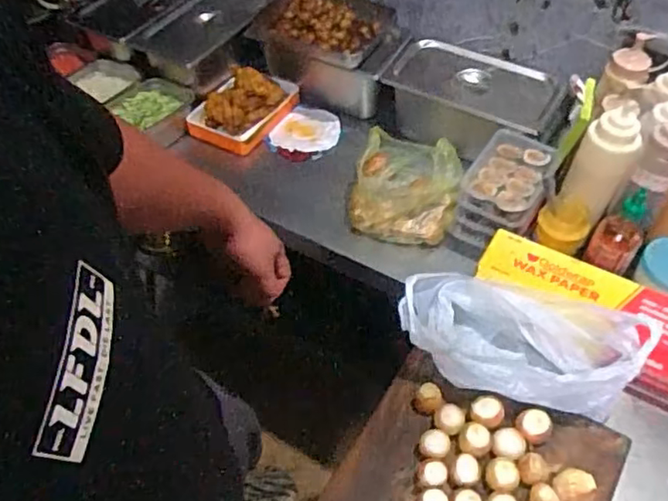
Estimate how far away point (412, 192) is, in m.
1.02
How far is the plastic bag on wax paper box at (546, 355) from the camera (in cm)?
83.6
